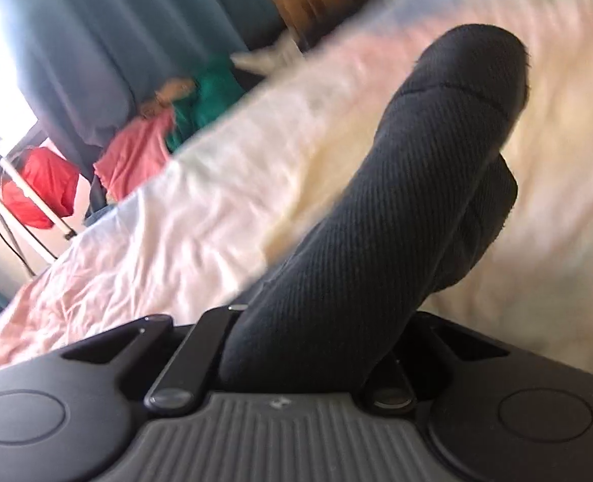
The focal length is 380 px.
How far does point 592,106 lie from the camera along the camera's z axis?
240mm

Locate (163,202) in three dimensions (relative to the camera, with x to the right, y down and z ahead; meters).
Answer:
(-0.202, -0.056, 0.549)

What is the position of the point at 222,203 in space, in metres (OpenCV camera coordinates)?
(-0.093, -0.046, 0.468)

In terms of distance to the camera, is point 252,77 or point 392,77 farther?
point 252,77

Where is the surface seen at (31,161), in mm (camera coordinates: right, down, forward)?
(-932, -257, 1073)

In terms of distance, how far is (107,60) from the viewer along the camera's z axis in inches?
49.86

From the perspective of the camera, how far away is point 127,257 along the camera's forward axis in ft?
1.628

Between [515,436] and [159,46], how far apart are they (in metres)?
1.664

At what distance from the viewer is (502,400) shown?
0.055 meters

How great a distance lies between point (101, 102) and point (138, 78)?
0.621 ft

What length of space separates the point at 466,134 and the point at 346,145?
373 millimetres

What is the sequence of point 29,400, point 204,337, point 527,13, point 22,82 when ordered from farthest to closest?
point 22,82 > point 527,13 > point 204,337 > point 29,400

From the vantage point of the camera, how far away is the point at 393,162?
0.061 meters

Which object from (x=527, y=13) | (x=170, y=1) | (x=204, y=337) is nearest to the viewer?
(x=204, y=337)

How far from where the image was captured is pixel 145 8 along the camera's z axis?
1.262 m

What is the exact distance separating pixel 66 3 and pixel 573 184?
66.50 inches

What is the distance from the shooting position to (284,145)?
0.497m

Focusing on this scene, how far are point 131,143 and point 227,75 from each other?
0.463 m

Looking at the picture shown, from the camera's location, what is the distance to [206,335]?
82mm

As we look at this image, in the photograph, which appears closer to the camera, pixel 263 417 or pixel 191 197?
pixel 263 417

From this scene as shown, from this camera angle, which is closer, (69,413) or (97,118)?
(69,413)

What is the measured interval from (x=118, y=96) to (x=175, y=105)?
14.85 inches

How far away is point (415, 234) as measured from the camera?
6.0cm
